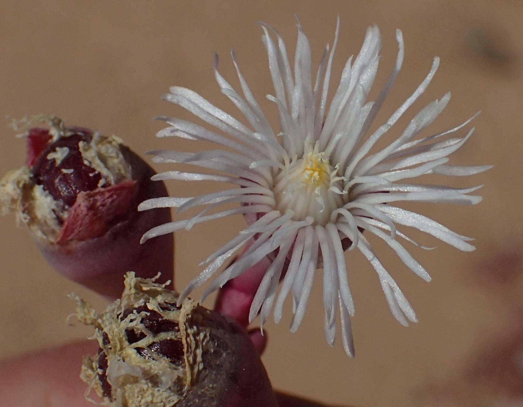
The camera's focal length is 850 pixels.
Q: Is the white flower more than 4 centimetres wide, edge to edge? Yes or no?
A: No
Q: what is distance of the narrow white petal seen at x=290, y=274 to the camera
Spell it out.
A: Five centimetres
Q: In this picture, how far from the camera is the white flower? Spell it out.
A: Five centimetres
